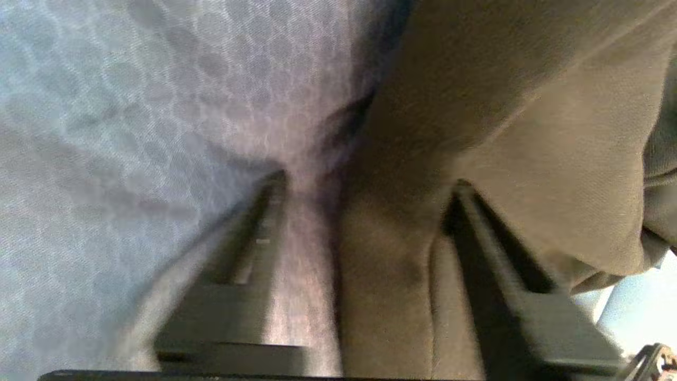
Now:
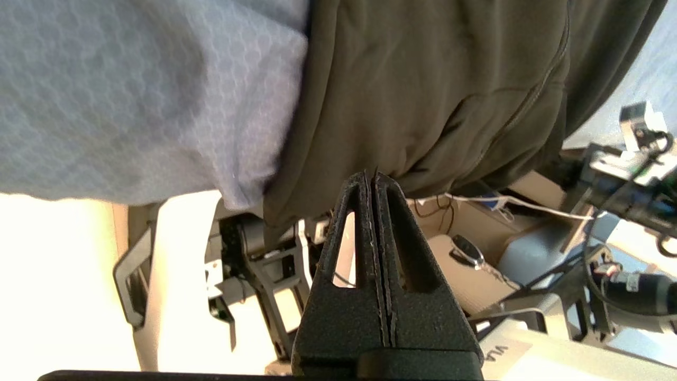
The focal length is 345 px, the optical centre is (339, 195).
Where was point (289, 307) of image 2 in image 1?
out of view
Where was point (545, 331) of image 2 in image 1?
out of view
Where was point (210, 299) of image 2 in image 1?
out of view
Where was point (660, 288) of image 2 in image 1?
out of view
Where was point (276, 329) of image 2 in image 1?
out of view
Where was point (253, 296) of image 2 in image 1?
out of view
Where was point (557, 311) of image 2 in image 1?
out of view
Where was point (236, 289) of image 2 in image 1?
out of view
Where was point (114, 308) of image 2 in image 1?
out of view
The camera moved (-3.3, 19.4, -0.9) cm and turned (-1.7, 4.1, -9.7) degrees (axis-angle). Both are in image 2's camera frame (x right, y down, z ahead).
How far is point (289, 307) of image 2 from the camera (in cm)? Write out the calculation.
Same point in image 1: out of view, so can't triangulate
Depth by eye: about 76.2 cm
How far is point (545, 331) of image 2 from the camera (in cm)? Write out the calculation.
Same point in image 1: out of view, so can't triangulate
Depth by eye: about 43.1 cm
